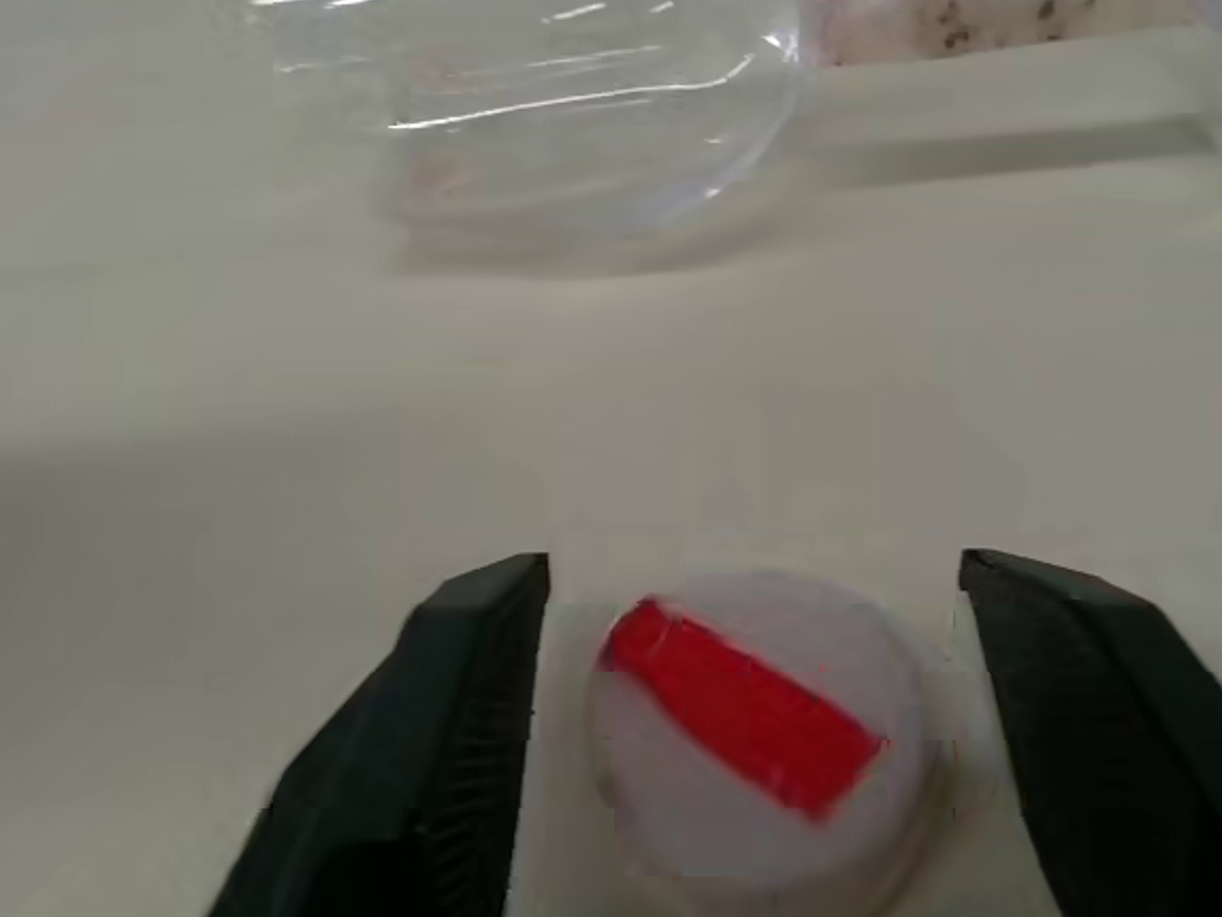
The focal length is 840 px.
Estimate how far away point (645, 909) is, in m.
0.09
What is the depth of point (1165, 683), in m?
0.07
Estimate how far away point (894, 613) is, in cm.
10.9
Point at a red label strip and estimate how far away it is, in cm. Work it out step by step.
Location: (764, 726)
Endpoints: (617, 623), (851, 784)
Apparent size = √((851 - 617)² + (784 - 623)²) = 284 px
Physical size ≈ 3.0 cm
Distance = focal length · physical size / apparent size = 840 · 3.0 / 284 = 8.9 cm
